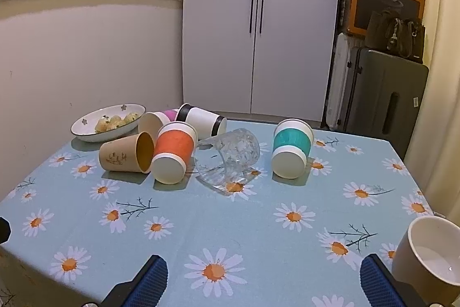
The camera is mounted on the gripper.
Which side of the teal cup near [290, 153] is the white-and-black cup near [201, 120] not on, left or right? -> right
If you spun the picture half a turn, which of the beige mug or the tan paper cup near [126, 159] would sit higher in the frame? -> the beige mug
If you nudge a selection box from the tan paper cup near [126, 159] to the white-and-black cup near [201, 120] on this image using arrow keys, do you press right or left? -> right
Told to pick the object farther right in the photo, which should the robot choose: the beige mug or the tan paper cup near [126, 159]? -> the beige mug
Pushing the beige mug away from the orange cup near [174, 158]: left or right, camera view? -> right
